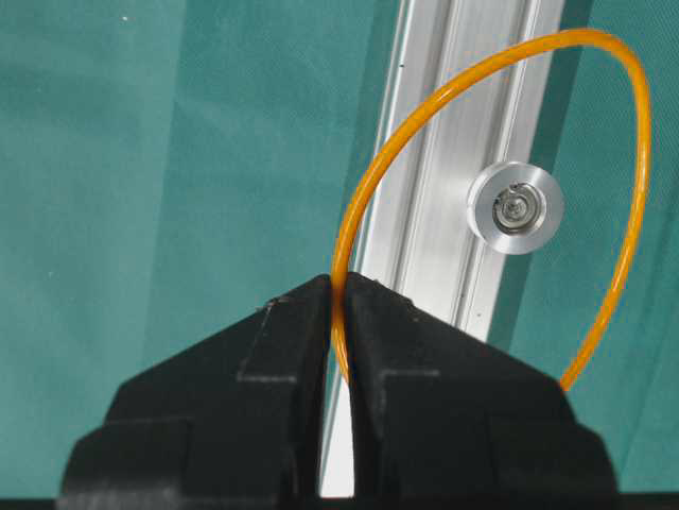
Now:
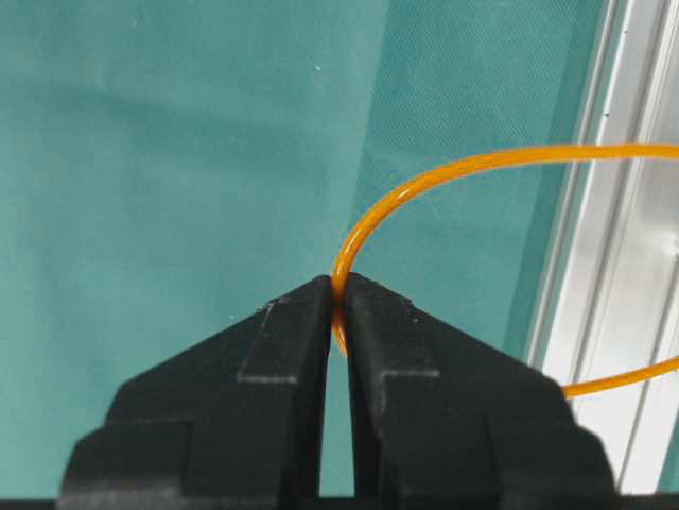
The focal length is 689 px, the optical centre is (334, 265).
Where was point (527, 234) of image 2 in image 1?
[344, 185]
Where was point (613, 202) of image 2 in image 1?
[414, 151]
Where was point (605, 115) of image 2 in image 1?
[400, 66]
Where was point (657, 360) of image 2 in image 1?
[463, 304]
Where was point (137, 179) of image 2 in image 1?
out of view
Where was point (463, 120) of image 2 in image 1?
[274, 71]
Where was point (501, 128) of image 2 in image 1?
[312, 79]
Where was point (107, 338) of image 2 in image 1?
out of view
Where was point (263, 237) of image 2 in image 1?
[79, 191]
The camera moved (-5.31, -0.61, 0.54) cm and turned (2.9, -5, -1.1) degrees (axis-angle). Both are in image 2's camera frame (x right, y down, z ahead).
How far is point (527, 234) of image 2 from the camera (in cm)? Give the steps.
Match in image 1: (344, 185)
Lens distortion: small
Without the rotation = (344, 185) rotated by (-2.9, 5, 1.1) degrees = (405, 221)
Shift in x = 405 - 527 = -122 px
Pixels from centre = 405 - 334 = 71 px
Depth = (focal length * move right - pixels from centre * move ahead) / shift = (689 * (-5.31) - 71 * 0.54) / (-122) = (-3658.59 - 38.34) / (-122) = -3696.93 / (-122) = 30.3 cm
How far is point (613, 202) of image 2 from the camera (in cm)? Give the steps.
Match in image 1: (414, 151)
Lens distortion: small
Without the rotation = (414, 151) rotated by (-2.9, 5, 1.1) degrees = (477, 187)
Shift in x = 477 - 613 = -136 px
Pixels from centre = 477 - 334 = 143 px
Depth = (focal length * move right - pixels from centre * move ahead) / shift = (689 * (-5.31) - 143 * 0.54) / (-136) = (-3658.59 - 77.22) / (-136) = -3735.81 / (-136) = 27.5 cm
